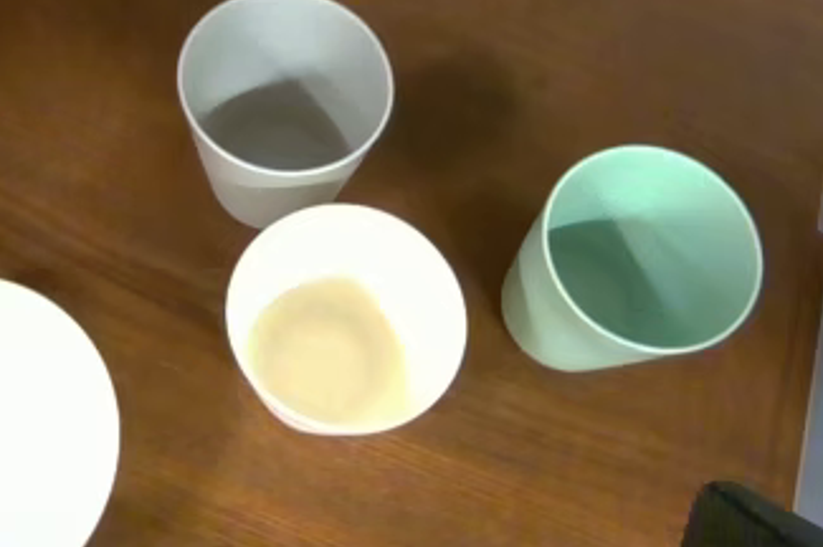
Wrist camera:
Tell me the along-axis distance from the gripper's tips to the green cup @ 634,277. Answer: 9.4 in along the approach axis.
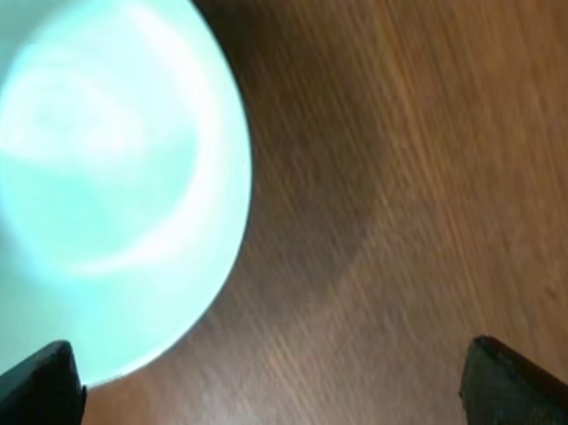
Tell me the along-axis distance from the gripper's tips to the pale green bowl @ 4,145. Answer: 3.2 in along the approach axis.
